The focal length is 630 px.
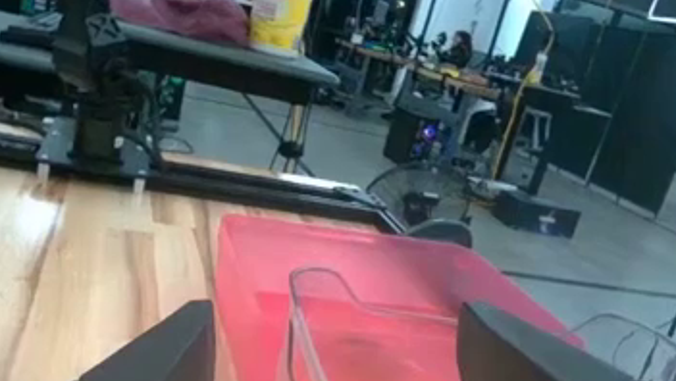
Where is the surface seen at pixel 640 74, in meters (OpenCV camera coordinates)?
(2.421, -0.932, 5.285)

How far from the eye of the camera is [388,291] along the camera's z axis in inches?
23.42

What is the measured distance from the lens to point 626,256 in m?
4.384

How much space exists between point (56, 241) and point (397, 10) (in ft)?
17.588

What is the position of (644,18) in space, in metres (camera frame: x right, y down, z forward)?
(2.397, -1.352, 5.188)

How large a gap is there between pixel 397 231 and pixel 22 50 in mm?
694

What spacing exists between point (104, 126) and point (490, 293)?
0.454m

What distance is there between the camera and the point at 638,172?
206.51 inches

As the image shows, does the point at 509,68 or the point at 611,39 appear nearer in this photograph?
the point at 509,68

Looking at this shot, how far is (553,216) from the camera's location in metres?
4.389

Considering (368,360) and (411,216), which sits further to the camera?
(411,216)

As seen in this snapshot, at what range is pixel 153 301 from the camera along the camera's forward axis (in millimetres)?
481

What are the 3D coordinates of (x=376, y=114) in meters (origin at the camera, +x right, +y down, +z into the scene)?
(0.332, -0.683, 5.745)

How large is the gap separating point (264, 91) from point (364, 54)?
4.485m

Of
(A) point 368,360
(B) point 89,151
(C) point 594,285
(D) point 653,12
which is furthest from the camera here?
(D) point 653,12

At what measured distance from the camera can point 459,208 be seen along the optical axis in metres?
3.124

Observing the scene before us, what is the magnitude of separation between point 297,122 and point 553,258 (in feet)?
9.533

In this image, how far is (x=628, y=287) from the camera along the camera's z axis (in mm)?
3723

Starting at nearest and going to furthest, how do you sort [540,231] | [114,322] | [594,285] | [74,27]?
1. [114,322]
2. [74,27]
3. [594,285]
4. [540,231]

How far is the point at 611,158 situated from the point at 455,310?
5252mm

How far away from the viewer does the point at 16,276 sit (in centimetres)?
45.7

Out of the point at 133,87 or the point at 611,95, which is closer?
the point at 133,87

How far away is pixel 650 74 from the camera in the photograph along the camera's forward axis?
17.173 ft
